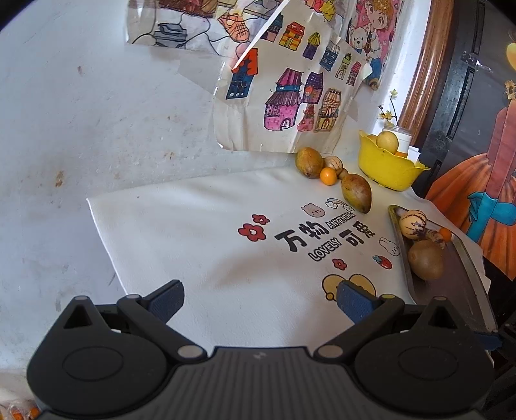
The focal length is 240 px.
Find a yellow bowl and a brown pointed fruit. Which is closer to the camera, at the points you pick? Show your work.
Yellow bowl: at (385, 167), depth ~ 51.2 cm
Brown pointed fruit: at (356, 192), depth ~ 37.9 cm
Compare the depths: 37.9 < 51.2
Closer to the camera: brown pointed fruit
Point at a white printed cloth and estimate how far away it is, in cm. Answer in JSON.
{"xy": [225, 251], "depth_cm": 22.9}
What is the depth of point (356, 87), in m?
0.466
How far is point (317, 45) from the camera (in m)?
0.314
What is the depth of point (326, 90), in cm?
40.8
